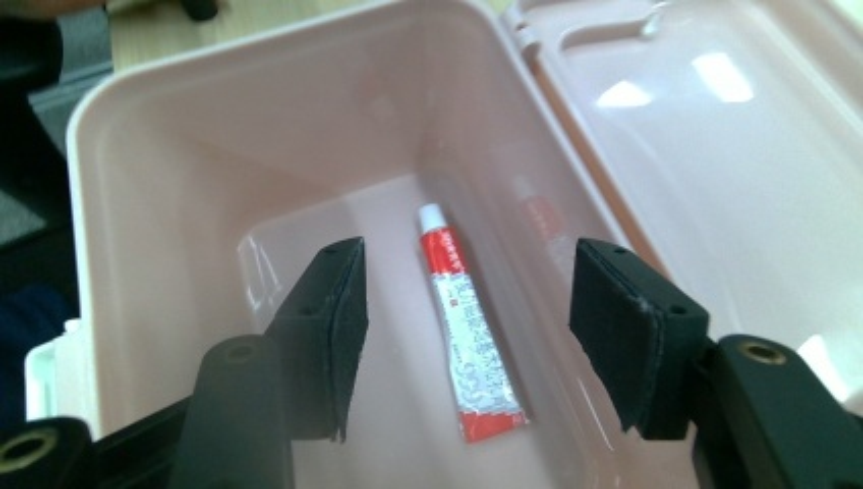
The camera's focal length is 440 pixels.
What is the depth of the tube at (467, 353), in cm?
23.6
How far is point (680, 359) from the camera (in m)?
0.07
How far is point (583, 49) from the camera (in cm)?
20.1
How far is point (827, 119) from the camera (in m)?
0.19
